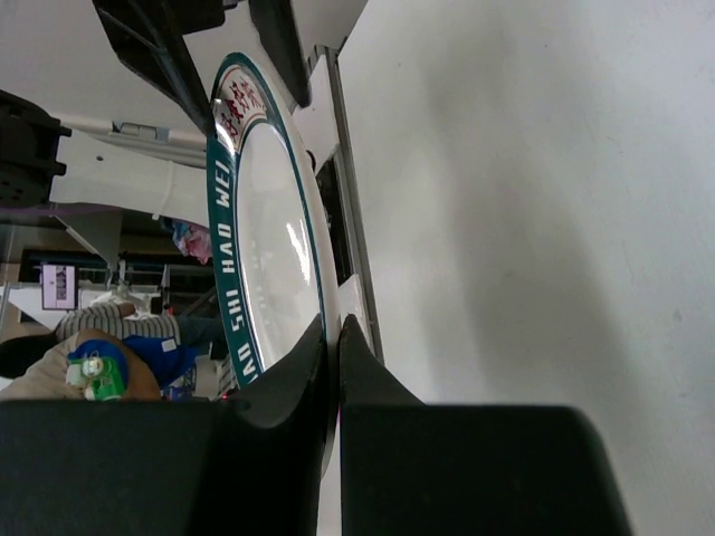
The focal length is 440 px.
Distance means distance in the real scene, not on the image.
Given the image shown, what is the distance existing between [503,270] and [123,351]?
1.049 metres

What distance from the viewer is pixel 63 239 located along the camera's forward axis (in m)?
3.240

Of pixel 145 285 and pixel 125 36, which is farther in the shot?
pixel 145 285

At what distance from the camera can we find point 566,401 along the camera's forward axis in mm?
290

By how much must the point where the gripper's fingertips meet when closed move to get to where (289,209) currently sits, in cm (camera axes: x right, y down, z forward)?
(-2.2, -4.4, 3.5)

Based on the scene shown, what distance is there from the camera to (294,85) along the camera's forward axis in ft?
0.683

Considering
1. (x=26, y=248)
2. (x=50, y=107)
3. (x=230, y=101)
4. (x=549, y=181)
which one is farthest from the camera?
(x=26, y=248)

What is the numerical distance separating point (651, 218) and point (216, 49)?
0.701 metres

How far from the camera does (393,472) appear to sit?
30 mm

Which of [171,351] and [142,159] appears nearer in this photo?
[142,159]

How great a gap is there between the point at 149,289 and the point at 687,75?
3380 mm

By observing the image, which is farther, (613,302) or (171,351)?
(171,351)

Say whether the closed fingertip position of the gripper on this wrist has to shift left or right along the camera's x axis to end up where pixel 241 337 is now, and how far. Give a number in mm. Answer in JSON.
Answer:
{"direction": "left", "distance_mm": 57}

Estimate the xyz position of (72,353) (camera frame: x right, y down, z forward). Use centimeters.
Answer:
(-69.3, 19.1, 105.0)

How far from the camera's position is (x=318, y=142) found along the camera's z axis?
702mm

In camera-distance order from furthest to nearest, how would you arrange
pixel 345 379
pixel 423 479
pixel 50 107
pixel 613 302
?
pixel 50 107 → pixel 613 302 → pixel 345 379 → pixel 423 479

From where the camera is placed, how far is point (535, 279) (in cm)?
31.9

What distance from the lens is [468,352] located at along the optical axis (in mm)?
378

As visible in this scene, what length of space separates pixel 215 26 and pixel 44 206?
1.050 ft

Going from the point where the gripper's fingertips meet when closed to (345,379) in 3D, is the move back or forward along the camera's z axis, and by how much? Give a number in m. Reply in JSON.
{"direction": "back", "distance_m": 0.060}

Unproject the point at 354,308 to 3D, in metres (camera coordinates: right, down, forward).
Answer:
(-0.004, 0.043, 0.555)

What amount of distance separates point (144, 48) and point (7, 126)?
11.46 inches

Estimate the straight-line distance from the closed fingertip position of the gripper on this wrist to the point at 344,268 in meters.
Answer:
0.437

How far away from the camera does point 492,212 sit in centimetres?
36.3

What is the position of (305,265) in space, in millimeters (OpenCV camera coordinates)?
(-22, -4, 183)

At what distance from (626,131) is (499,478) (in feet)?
0.989

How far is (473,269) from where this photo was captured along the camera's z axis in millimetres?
379
